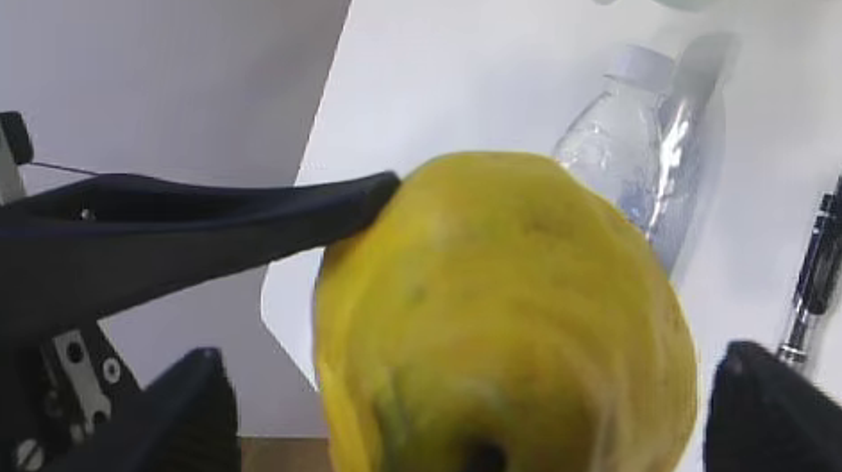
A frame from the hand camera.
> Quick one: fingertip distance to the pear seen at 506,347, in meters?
~0.009 m
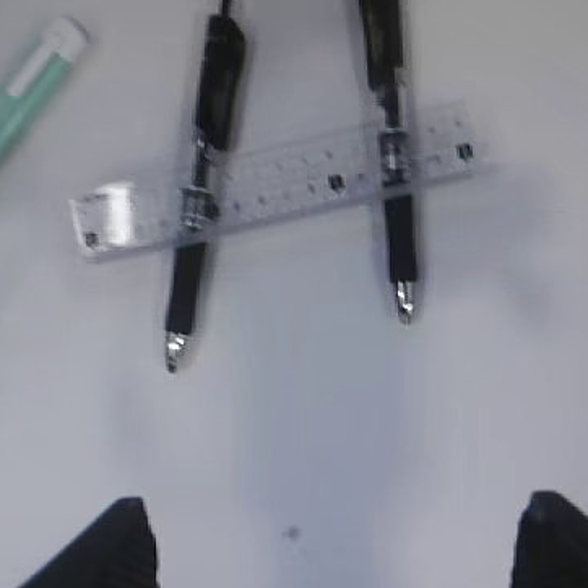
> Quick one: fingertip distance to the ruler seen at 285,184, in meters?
~0.208 m
